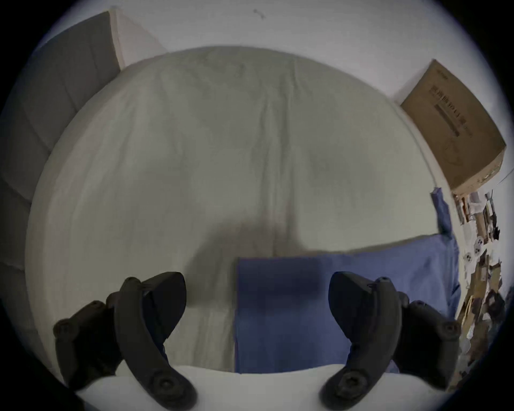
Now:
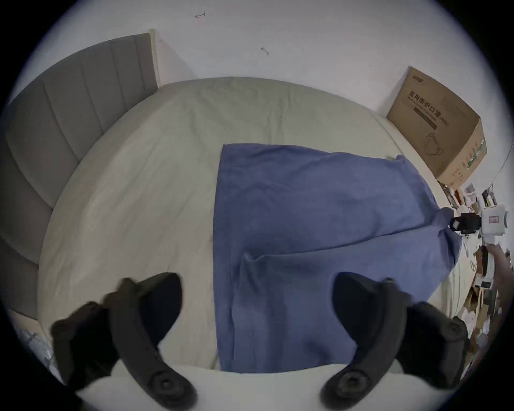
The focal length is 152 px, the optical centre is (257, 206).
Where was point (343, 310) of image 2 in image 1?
on the gripper
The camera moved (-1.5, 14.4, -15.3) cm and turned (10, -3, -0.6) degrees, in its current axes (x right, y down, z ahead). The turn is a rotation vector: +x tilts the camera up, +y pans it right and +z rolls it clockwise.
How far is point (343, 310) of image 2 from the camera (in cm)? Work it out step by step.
In image 1: it moves with the camera, so can't triangulate
Depth ≈ 6.6 cm
